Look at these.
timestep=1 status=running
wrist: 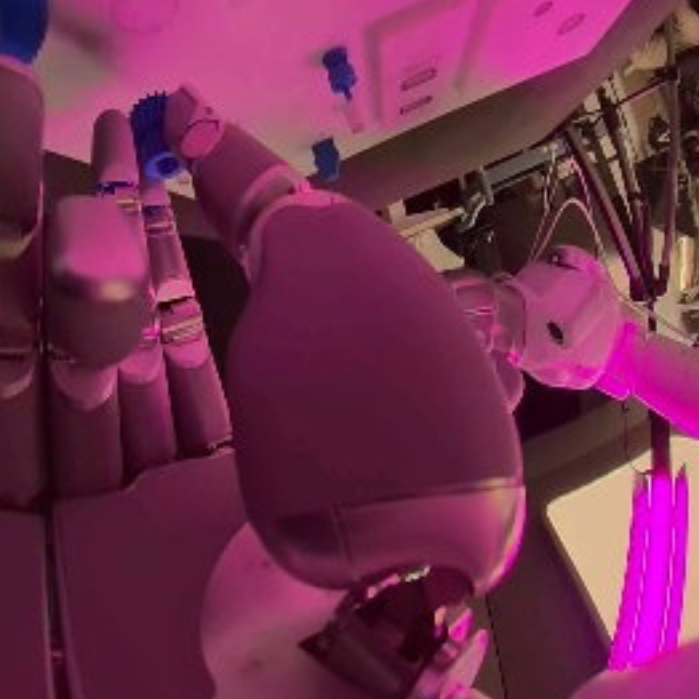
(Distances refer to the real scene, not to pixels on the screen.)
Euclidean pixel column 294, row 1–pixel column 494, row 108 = 30.3 centimeters
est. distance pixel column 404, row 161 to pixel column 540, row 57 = 19.6 centimeters
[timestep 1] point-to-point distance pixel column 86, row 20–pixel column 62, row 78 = 2.8 centimeters
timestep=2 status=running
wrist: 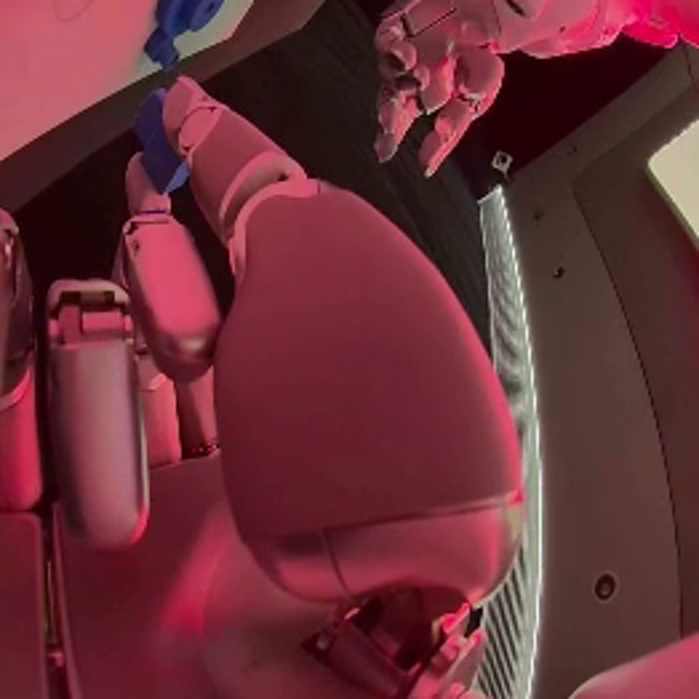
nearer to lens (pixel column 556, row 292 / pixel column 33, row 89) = pixel column 33, row 89
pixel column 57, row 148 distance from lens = 18.3 centimeters
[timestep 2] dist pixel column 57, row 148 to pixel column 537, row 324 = 223.9 centimeters
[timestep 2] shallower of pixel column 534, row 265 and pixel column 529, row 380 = pixel column 529, row 380
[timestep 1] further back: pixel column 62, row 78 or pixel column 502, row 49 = pixel column 502, row 49
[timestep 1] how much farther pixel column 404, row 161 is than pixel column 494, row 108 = 7.3 centimeters
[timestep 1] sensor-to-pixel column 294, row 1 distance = 10.6 centimeters
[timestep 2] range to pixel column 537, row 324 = 200.9 centimeters
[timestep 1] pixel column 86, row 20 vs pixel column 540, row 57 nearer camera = pixel column 86, row 20
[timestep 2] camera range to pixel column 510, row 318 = 218.5 centimeters
